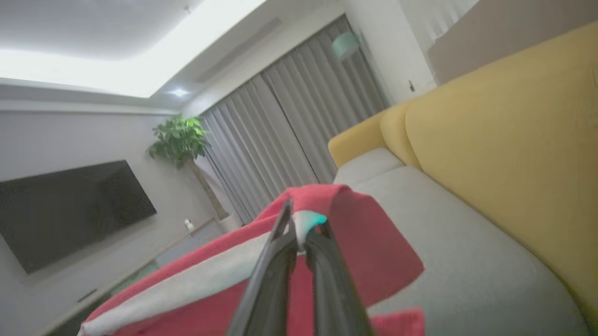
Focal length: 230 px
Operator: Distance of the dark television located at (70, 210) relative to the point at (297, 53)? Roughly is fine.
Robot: 3.4m
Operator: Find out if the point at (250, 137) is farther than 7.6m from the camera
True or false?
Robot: false
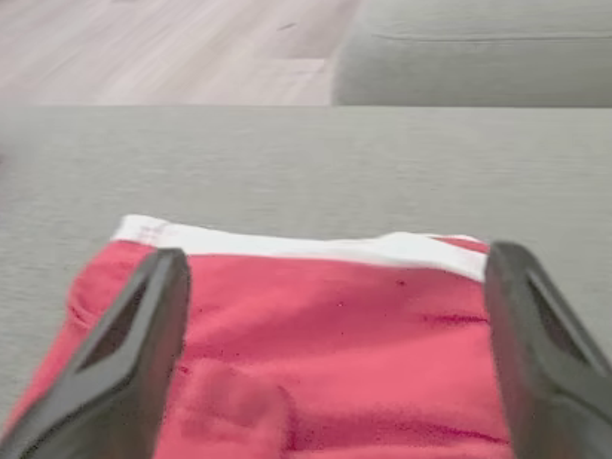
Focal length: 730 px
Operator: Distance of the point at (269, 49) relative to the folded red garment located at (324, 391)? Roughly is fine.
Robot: 1.3m
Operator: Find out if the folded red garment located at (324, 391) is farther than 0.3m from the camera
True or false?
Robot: false
